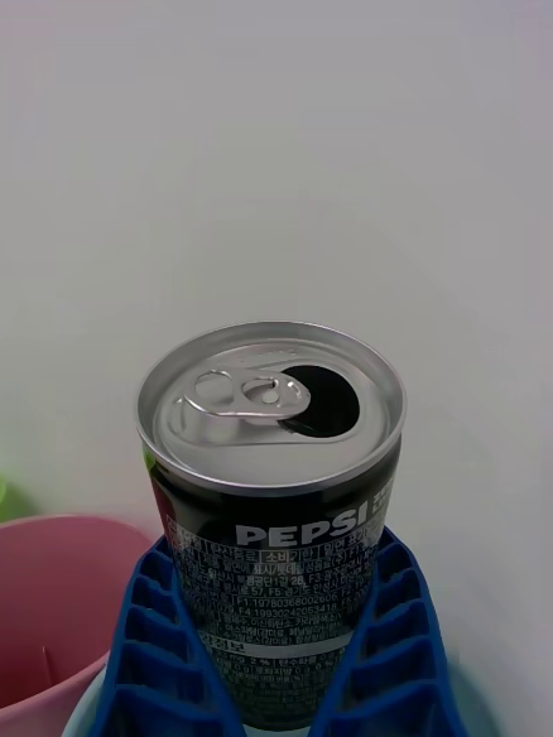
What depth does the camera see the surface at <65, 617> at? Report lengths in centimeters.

32.7 cm

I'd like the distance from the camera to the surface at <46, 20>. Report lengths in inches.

11.3 in

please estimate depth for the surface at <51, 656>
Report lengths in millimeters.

327 mm

